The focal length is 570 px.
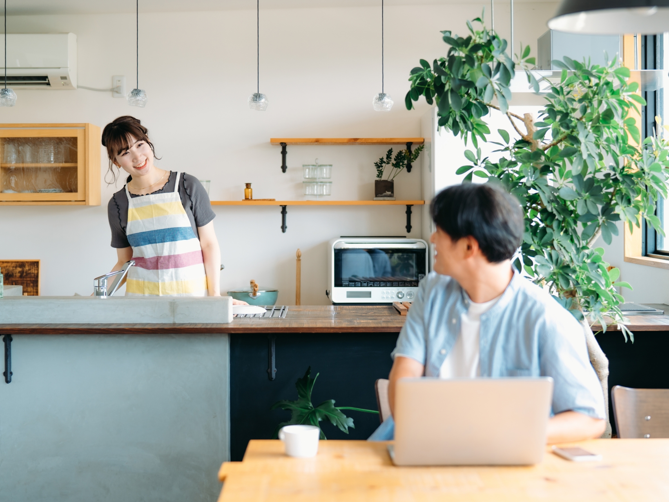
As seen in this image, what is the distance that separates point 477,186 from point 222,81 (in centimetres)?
310

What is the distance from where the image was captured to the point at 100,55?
393cm

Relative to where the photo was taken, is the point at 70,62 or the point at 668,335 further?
the point at 70,62

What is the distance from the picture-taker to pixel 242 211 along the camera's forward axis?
402 centimetres

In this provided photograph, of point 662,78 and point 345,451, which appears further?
point 662,78

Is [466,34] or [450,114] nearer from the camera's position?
[450,114]

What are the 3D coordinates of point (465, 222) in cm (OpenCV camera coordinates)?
(27, -6, 120)

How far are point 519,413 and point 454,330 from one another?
0.34 meters

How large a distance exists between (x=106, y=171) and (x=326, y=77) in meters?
1.66

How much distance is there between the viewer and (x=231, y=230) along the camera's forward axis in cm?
402

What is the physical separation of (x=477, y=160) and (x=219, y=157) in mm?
2394

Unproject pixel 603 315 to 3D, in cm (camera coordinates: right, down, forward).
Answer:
(101, 24, 218)

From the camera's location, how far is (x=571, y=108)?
186 centimetres

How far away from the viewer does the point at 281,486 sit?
1.01 meters

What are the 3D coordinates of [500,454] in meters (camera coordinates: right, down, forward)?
(0.30, 0.37, 1.05)

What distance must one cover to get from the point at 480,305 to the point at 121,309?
142 cm

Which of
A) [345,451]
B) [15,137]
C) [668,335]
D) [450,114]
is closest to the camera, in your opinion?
[345,451]

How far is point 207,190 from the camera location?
399 centimetres

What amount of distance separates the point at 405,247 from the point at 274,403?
166 centimetres

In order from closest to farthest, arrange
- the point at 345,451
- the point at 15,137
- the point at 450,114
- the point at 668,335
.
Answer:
the point at 345,451
the point at 450,114
the point at 668,335
the point at 15,137

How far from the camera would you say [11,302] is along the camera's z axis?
2.17 m

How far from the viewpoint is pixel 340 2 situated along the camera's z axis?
383 cm

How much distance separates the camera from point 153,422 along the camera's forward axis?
85.6 inches
